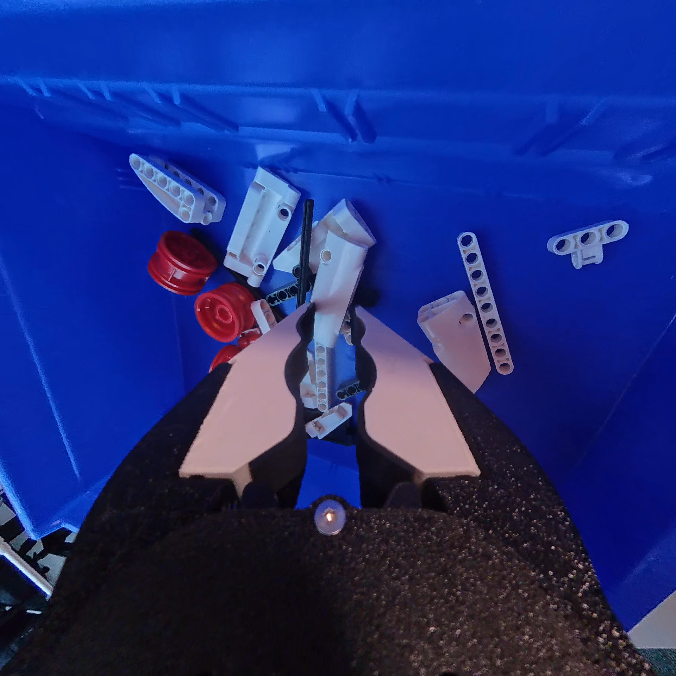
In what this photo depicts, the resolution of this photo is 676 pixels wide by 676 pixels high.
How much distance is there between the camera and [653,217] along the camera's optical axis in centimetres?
10.7

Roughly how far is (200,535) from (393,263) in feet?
0.418

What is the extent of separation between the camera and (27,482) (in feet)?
0.478

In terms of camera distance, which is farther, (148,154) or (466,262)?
(148,154)

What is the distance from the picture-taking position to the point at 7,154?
107 mm

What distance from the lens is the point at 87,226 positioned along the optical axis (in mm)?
138

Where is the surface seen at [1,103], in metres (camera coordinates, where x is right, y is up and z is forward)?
(-0.118, 0.083, 0.100)

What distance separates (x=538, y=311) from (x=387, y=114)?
0.112 metres

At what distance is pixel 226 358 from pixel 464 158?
0.515ft

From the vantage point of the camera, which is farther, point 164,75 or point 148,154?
point 148,154

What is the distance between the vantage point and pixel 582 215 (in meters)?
0.112

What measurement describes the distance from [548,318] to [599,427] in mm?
63

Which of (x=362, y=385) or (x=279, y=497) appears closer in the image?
(x=362, y=385)

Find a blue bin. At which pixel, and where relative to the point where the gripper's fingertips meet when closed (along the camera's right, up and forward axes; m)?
(365, 91), offset (0.005, 0.033, -0.098)

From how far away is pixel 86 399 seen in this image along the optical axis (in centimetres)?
16.0

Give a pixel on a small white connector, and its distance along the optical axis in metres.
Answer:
(589, 241), 0.111 metres

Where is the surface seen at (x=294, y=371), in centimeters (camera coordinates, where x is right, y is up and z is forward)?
(-1.5, -1.2, 9.9)

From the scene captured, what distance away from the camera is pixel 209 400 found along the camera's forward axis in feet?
0.268

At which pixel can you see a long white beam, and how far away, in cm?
(484,303), 13.3 cm

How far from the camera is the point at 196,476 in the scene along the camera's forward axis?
2.47 inches
